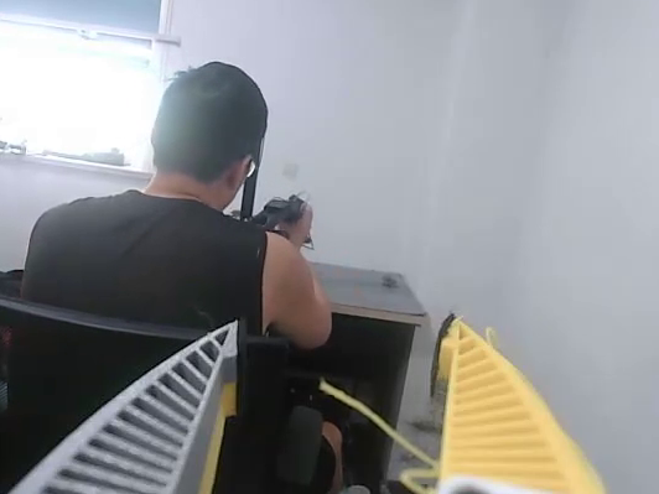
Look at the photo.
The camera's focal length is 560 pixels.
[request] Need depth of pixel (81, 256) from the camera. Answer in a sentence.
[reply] It's about 0.78m away.
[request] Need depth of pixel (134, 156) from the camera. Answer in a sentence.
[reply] It's about 2.00m away.
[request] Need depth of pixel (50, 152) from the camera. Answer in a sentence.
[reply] It's about 1.99m away.
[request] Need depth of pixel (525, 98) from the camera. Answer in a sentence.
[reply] It's about 1.67m away.
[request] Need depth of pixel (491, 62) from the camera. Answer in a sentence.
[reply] It's about 1.71m away.
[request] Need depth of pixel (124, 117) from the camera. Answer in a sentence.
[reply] It's about 1.98m away.
